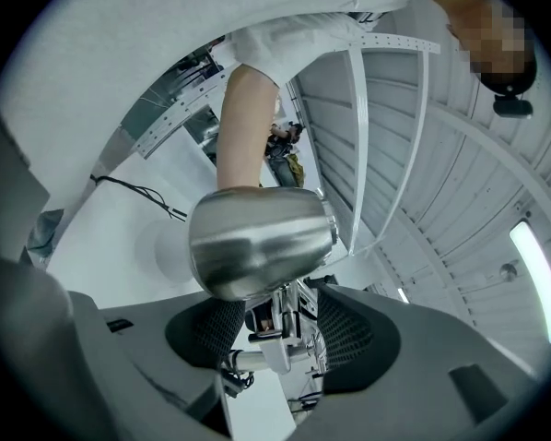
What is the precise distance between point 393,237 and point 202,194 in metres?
3.742

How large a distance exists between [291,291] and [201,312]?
10.7 cm

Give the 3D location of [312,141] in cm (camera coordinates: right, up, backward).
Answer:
(30.1, 64.1, -100.8)

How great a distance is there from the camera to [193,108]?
268mm

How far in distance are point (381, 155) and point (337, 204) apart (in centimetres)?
54.9

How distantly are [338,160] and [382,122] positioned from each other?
43.5 centimetres

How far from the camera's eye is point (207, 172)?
2.684 ft

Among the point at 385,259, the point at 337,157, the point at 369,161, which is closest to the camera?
the point at 337,157

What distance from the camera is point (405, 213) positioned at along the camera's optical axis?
198.9cm

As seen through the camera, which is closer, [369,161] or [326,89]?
[326,89]

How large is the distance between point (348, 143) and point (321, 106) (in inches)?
10.92

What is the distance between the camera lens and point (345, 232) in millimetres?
1328

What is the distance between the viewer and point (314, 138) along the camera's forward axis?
0.977m

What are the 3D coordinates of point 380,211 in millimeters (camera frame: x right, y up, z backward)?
(1098, 86, -1244)

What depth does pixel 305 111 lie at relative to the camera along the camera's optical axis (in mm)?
808

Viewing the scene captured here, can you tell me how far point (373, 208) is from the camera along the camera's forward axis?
1.355 m

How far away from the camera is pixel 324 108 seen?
0.598 m

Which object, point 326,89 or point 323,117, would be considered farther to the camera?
point 323,117

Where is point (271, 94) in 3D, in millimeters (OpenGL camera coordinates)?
(-7, 183, -159)

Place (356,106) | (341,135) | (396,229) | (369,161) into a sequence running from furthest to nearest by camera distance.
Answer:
(396,229)
(369,161)
(341,135)
(356,106)

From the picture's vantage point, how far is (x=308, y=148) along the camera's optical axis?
4429 mm

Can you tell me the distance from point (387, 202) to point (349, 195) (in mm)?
524

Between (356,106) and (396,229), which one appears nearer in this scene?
(356,106)
